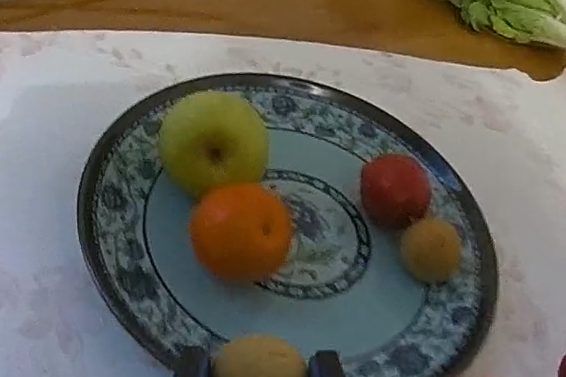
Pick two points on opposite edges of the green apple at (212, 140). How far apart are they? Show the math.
Actual size: about 4.2 cm
Endpoints: (158, 157), (265, 124)
Size in the image = sqrt((265 - 158)^2 + (157 - 124)^2) = 112 px
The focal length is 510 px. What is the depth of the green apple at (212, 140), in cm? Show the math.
Distance from the camera = focal length * actual size / size in the image = 510 * 4.2 / 112 = 19.1 cm
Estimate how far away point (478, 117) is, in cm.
31.0
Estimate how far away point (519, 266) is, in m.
0.233
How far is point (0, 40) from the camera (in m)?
0.269
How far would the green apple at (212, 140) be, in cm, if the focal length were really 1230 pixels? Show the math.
Distance from the camera = focal length * actual size / size in the image = 1230 * 4.2 / 112 = 46.1 cm
